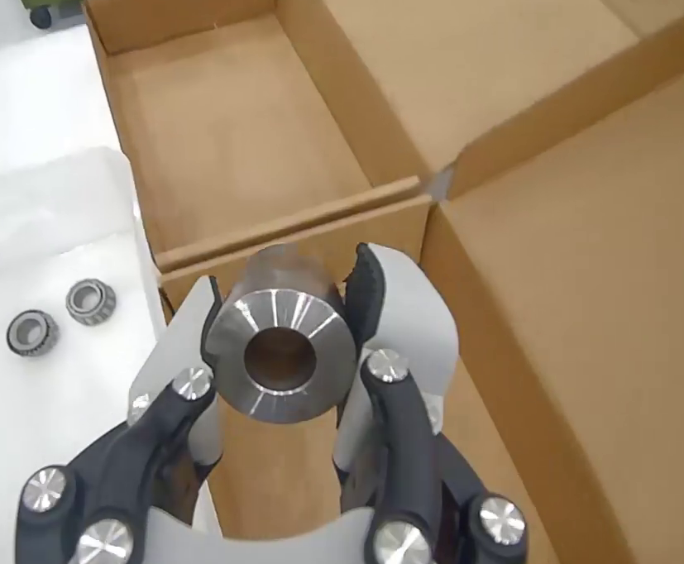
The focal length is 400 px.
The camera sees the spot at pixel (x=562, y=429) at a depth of 0.246 metres.
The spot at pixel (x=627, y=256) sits 0.243 metres from the camera.
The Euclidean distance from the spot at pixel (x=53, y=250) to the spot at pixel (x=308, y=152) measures 0.249 metres.
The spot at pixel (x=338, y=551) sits 0.059 metres from the camera.
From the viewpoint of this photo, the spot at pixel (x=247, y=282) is 0.102 metres away.
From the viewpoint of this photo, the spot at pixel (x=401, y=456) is 0.072 metres away.
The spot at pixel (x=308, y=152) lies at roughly 0.375 metres from the camera.
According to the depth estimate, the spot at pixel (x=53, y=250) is 0.308 metres from the camera.
